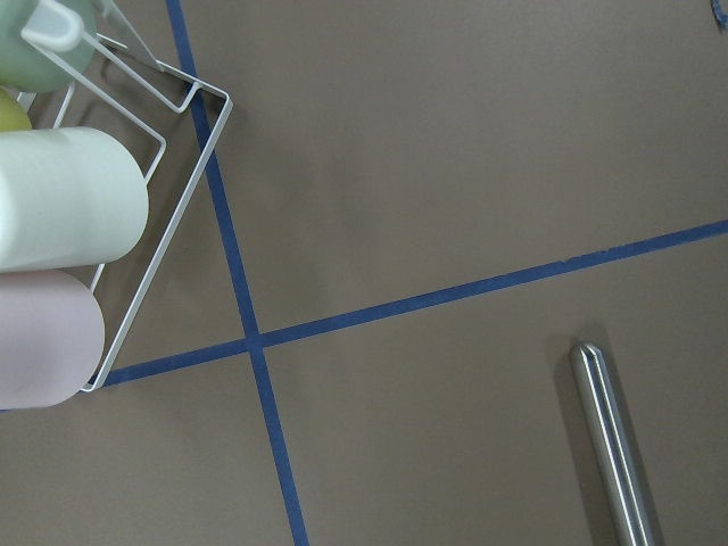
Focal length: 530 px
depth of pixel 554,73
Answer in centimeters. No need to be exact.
About 39 cm.
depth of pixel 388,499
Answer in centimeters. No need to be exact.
About 37 cm.
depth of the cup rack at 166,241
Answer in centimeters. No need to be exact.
About 37 cm.
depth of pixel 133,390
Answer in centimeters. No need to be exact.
About 37 cm.
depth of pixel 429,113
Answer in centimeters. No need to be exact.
About 39 cm.
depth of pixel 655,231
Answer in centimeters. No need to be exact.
About 39 cm.
